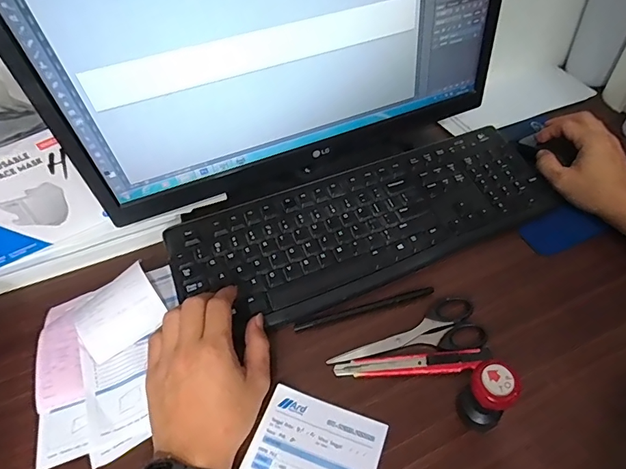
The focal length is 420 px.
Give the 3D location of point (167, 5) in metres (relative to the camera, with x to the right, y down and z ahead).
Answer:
(-0.164, -0.263, 0.497)

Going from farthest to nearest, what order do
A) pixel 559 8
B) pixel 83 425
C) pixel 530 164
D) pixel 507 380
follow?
pixel 559 8
pixel 530 164
pixel 83 425
pixel 507 380

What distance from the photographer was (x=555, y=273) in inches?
17.40

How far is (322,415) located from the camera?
14.71 inches

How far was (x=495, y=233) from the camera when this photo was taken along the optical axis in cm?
46.1

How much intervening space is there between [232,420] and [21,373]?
0.223 metres

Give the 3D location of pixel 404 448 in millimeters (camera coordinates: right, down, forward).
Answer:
(77, 179, 348)

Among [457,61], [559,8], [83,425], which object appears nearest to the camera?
[83,425]

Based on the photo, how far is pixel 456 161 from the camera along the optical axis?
51.7cm

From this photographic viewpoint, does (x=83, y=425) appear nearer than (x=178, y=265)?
Yes

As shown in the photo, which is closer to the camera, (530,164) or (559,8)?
(530,164)

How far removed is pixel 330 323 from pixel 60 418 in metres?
0.249

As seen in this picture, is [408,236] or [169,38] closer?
[408,236]

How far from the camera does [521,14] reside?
69.4 centimetres

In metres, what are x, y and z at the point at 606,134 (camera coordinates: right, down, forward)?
(0.344, -0.117, 0.459)

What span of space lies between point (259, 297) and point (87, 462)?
192 mm

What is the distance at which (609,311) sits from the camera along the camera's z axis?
0.404 meters

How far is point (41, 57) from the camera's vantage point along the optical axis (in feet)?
1.034

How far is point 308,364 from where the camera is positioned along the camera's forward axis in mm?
399

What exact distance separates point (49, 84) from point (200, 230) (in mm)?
196

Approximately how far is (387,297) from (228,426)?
193mm

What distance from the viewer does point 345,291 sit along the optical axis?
1.430 feet

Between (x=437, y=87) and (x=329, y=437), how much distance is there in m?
0.379
